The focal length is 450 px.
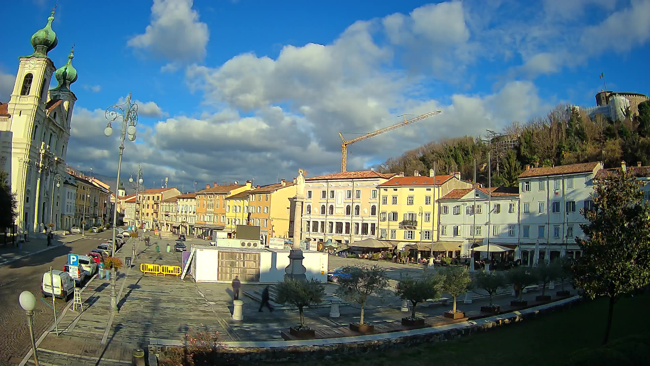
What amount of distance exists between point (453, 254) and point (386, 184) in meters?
13.5

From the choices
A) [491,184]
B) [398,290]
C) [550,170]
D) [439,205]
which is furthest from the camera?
[491,184]

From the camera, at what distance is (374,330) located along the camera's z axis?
1711cm

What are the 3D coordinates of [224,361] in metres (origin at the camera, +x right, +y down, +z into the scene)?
(-2.97, 5.24, 13.26)

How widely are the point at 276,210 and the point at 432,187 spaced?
94.2ft

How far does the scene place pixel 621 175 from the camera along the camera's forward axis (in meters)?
15.8

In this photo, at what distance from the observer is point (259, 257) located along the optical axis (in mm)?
31375

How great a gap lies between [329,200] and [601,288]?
54.6 meters

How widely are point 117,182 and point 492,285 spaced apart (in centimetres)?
1901

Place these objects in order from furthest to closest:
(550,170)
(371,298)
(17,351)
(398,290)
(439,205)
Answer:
(439,205)
(550,170)
(371,298)
(398,290)
(17,351)

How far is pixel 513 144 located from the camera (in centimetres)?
7988

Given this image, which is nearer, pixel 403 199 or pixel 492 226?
pixel 492 226

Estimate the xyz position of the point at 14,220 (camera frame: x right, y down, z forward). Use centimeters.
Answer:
(-3084, 371, 4472)

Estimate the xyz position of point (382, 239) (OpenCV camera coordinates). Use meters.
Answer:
(7.99, 7.78, 62.62)

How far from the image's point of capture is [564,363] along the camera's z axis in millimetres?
9422

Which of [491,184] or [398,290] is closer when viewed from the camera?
[398,290]

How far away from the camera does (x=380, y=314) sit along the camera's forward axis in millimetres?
21906

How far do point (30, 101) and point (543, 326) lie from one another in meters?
67.5

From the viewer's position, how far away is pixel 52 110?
232ft

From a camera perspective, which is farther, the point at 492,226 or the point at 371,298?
the point at 492,226

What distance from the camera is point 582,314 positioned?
21.3m

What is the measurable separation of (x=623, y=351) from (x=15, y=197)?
6209 cm

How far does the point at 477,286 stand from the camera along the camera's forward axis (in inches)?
882
